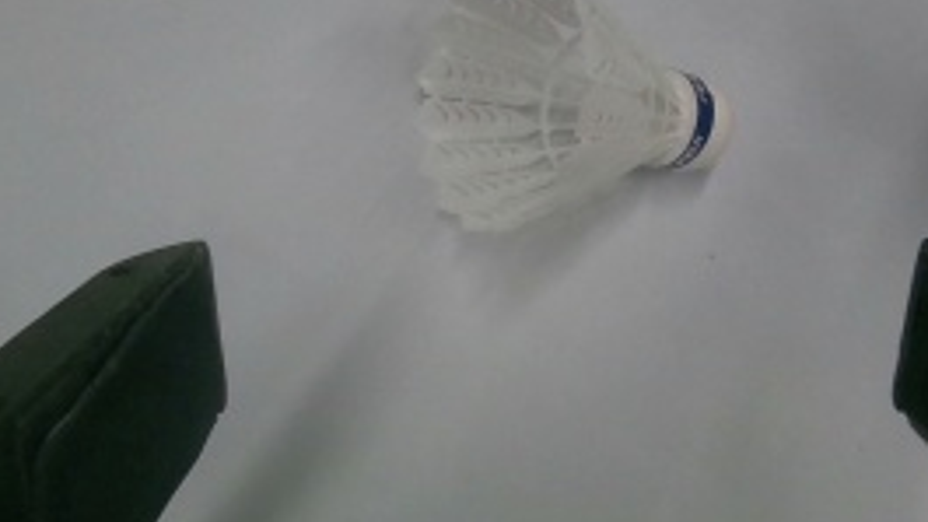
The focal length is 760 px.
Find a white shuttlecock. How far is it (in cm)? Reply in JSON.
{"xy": [527, 22], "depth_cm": 17.4}
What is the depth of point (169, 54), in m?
0.18
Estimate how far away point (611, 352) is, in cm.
18.2
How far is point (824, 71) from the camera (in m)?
0.26
